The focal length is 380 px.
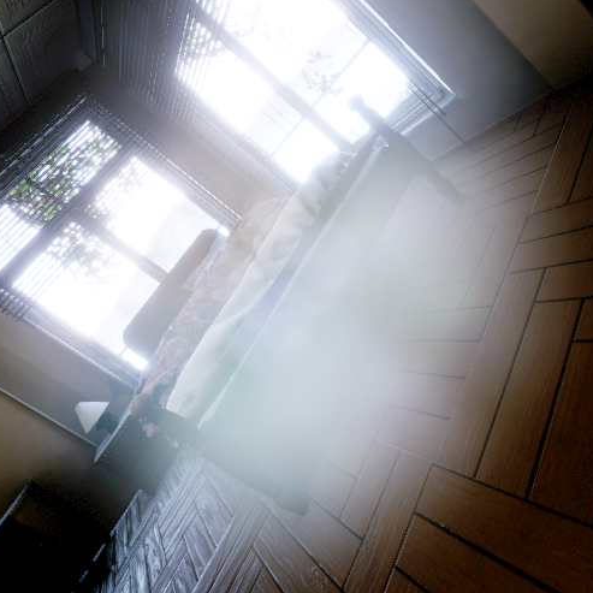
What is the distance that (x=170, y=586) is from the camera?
1995 millimetres

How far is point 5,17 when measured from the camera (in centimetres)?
228

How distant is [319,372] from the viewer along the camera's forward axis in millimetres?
2117

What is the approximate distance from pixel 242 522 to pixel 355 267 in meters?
1.27

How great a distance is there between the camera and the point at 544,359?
1.13 meters

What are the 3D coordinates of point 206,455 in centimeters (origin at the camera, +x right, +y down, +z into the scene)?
(-32, 55, 138)

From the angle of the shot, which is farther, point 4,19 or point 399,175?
point 4,19

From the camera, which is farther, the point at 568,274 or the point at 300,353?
the point at 300,353

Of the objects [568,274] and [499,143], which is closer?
[568,274]

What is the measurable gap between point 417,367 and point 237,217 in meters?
2.98

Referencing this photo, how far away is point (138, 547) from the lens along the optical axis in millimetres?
2625

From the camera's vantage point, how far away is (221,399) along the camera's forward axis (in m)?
1.48

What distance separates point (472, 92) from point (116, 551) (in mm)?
3907

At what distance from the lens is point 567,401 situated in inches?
39.9

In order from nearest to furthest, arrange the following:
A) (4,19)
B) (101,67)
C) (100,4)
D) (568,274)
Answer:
1. (568,274)
2. (4,19)
3. (100,4)
4. (101,67)

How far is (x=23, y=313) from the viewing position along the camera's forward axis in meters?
2.96

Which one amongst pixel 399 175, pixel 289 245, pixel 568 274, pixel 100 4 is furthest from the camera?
pixel 100 4

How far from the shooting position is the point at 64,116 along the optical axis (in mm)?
3411

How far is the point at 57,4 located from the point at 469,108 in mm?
3011

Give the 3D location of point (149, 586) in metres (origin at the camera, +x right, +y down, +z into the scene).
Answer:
(-0.80, 1.56, 2.17)

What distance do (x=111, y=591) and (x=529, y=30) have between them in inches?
155

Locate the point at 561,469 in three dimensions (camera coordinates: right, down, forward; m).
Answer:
(0.59, 0.38, 0.94)

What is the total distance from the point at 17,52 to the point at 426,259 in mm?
3216
